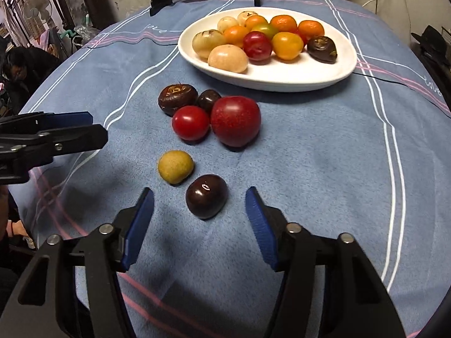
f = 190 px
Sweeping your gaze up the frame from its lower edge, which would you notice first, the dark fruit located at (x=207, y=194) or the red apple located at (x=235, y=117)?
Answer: the dark fruit
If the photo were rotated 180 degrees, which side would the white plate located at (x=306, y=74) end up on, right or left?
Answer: left
